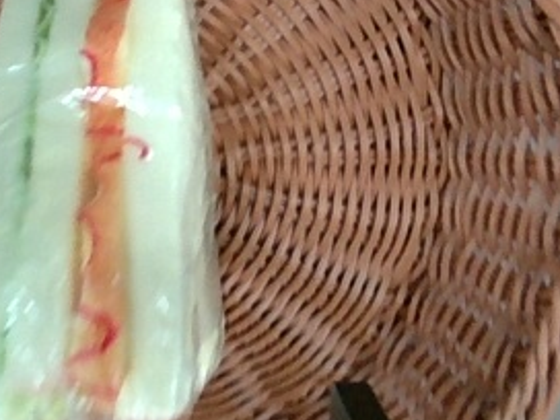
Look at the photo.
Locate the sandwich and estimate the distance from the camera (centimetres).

x=89, y=206, 16.9 centimetres

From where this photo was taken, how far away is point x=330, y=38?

24.8 centimetres

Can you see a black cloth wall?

no

